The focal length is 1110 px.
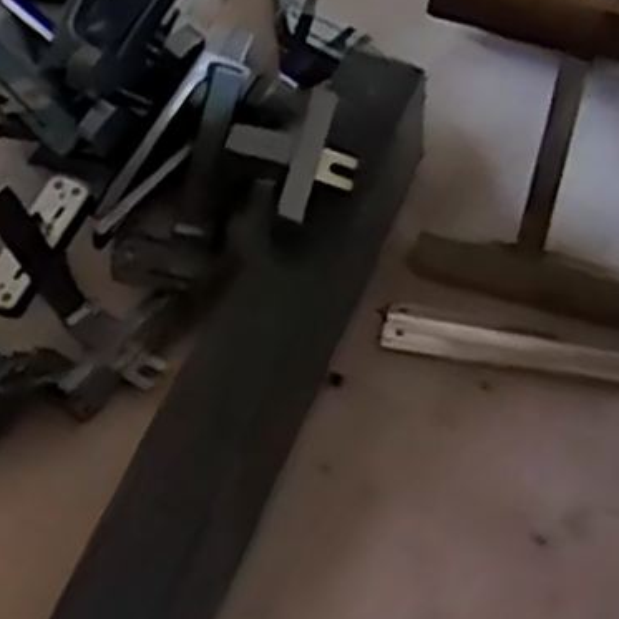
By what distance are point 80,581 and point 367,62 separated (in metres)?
0.363

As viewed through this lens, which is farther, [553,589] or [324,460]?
[324,460]

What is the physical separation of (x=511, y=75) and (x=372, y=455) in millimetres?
290

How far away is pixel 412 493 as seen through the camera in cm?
69.9

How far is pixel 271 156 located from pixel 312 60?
0.623 ft

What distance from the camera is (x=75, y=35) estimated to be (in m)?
0.788

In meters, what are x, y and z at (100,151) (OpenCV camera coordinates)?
(-0.148, -0.112, 0.818)

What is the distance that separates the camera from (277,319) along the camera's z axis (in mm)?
749

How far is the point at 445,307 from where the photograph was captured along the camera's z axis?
0.751m

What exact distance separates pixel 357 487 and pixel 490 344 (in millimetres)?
131

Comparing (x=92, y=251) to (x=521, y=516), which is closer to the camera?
(x=521, y=516)

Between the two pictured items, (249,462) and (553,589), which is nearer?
(553,589)

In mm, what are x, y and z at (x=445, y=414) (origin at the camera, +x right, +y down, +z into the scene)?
(90, 69, 721)

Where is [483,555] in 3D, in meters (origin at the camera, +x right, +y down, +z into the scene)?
(0.106, 0.149, 0.661)

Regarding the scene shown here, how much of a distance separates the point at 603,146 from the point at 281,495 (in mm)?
350

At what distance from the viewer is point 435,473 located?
701 millimetres

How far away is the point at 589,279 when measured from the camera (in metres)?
0.728

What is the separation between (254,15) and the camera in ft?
2.972

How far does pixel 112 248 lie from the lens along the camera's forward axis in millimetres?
750

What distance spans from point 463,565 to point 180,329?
0.790 feet

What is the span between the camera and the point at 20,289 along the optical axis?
2.381ft
